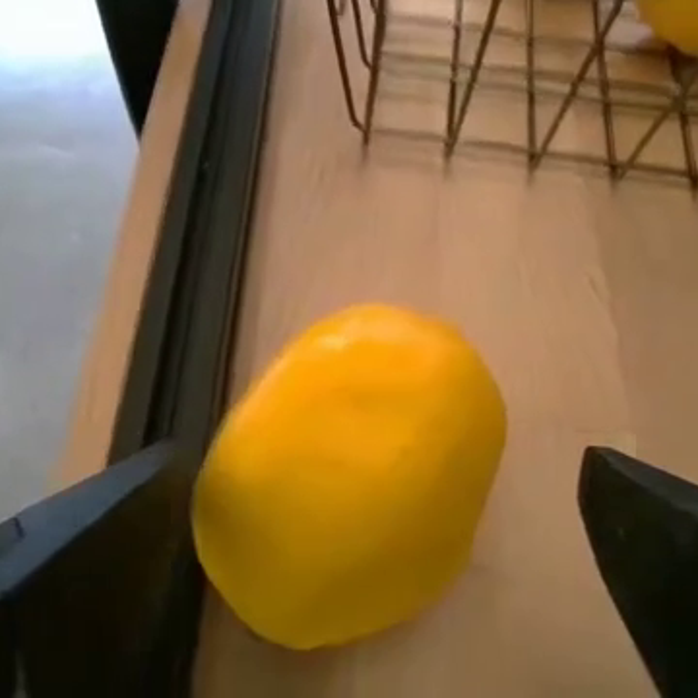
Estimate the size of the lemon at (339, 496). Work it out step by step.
Real span ≈ 6.1 cm
Edge pixels: (293, 646), (398, 309)
Span in pixels = √((398 − 293)² + (646 − 309)²) = 353 px
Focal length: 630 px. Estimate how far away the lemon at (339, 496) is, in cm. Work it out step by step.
Depth = focal length × real span / span in pixels = 630 × 6.1 / 353 = 10.9 cm
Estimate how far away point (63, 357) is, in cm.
110.3
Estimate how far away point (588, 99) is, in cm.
20.3
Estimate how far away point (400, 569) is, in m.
0.104
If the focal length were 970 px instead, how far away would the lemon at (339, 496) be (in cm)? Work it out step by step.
Depth = focal length × real span / span in pixels = 970 × 6.1 / 353 = 16.8 cm
